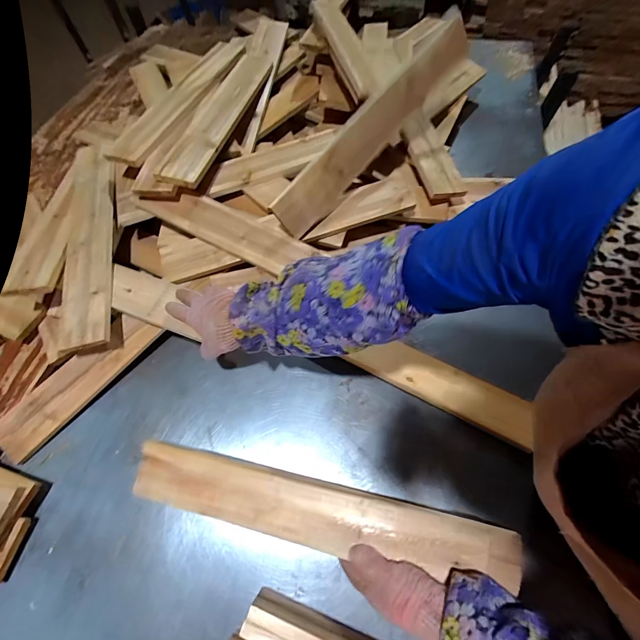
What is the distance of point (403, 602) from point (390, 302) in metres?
0.329

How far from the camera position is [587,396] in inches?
8.97

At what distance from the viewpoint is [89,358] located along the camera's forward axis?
0.554 meters

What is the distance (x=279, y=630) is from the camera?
35.6cm

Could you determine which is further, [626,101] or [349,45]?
[626,101]

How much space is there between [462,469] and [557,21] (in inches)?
78.66

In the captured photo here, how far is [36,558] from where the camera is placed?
0.447 meters

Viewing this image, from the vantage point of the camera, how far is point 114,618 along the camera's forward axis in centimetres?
42.1

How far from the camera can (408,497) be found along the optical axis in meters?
0.482

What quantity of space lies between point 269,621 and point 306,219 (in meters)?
0.589

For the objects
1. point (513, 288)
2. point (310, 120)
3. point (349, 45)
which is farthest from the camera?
point (310, 120)

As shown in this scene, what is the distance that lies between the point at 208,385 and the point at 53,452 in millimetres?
260

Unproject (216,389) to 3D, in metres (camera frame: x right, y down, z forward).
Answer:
(-0.186, 0.124, 0.568)

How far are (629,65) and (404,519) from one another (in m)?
2.294

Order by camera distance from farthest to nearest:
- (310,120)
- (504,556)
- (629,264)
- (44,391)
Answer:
(310,120), (44,391), (504,556), (629,264)

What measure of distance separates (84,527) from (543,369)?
0.738 meters

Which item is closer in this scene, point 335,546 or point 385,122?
point 335,546

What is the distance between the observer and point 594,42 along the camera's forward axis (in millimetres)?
1470

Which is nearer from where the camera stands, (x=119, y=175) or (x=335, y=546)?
(x=335, y=546)

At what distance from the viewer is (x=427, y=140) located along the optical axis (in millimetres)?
722

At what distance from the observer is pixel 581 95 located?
5.253 ft

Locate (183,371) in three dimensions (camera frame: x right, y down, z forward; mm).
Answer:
(-253, 96, 585)

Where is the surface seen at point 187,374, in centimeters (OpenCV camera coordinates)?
(-24.5, 10.1, 58.2)
